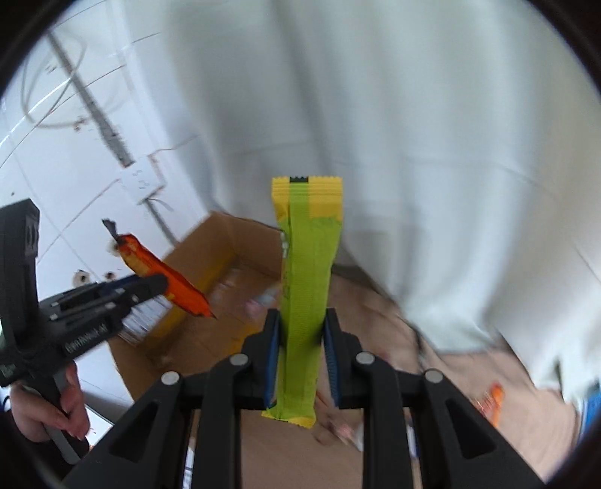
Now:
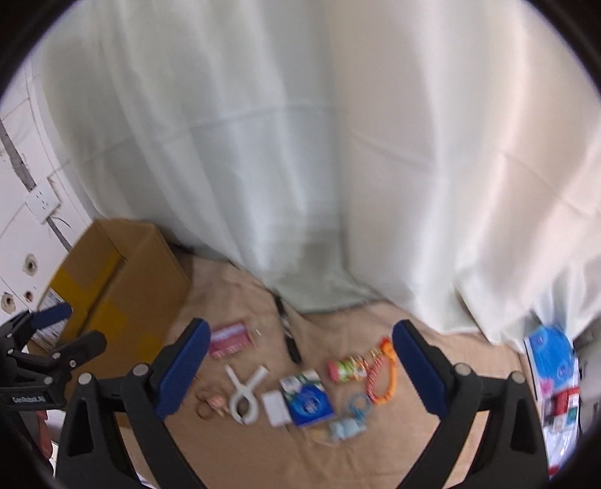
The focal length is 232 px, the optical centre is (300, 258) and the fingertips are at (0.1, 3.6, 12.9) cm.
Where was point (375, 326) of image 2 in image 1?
[492, 373]
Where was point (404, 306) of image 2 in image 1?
[526, 360]
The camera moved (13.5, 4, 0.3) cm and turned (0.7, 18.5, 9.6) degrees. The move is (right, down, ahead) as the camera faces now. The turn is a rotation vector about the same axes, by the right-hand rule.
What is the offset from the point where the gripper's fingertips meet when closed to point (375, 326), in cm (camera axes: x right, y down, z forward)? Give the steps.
Match in image 1: (492, 373)
Lens distortion: too large to triangulate
Depth: about 33.4 cm
Right of the camera: about 11.6 cm
Down from the camera: about 10.4 cm
Offset = (right, down, depth) - fingertips = (11.6, 10.4, 33.4) - (0.1, 3.6, 12.9) = (11.5, 6.8, 20.5) cm
Is that point where the fingertips would close? no
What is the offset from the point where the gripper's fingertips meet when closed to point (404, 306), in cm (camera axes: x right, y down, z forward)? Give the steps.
Match in image 1: (526, 360)
Lens distortion: too large to triangulate
Depth: about 26.7 cm
Right of the camera: about 13.1 cm
Down from the camera: about 6.0 cm
Offset = (right, down, depth) - fingertips = (13.1, 6.0, 26.7) - (0.1, 3.6, 12.9) = (13.0, 2.4, 13.8) cm
Is that point where the fingertips would close? no
